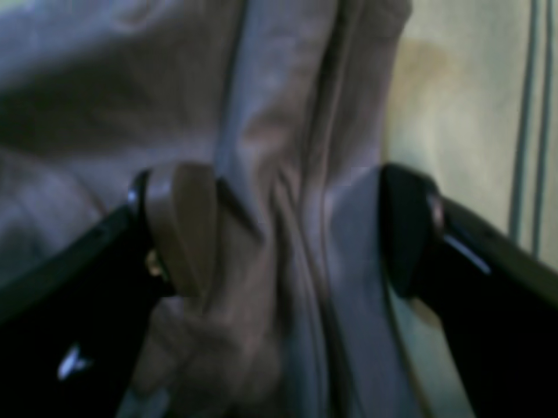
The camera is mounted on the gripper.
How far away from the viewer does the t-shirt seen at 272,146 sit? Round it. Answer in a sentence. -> Measured from the camera, the t-shirt seen at 272,146 is 10 cm away.
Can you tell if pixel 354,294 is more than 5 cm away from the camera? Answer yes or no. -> Yes.
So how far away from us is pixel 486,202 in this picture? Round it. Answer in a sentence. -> The distance between the camera and pixel 486,202 comes out to 11 cm.
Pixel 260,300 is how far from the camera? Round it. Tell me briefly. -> The depth at pixel 260,300 is 10 cm.
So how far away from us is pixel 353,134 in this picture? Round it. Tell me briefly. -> Pixel 353,134 sits 10 cm from the camera.
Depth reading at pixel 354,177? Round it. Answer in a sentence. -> The distance between the camera and pixel 354,177 comes out to 10 cm.
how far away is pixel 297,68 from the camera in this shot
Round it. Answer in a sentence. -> From the viewpoint of this photo, pixel 297,68 is 10 cm away.
